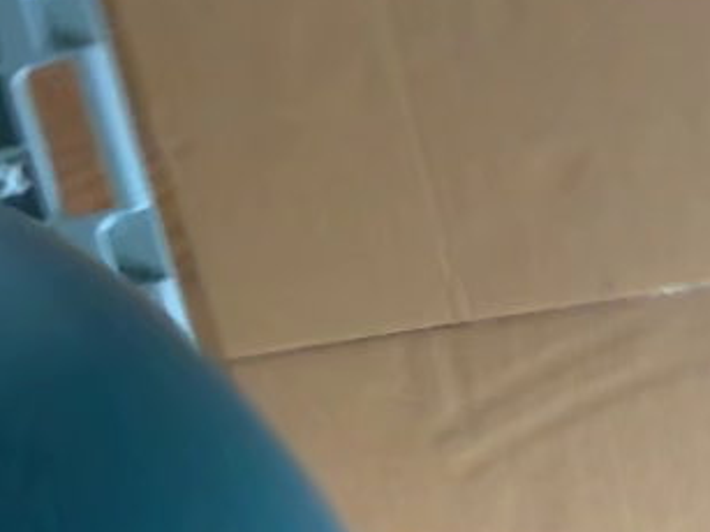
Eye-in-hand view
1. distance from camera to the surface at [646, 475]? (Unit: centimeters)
47.4
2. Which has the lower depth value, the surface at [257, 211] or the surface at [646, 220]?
surface at [646, 220]
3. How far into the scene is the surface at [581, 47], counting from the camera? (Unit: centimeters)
40.6
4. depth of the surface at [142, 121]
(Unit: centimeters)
51.5
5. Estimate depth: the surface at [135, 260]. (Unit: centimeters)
33.0
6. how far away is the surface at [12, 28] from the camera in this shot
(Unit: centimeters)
31.3
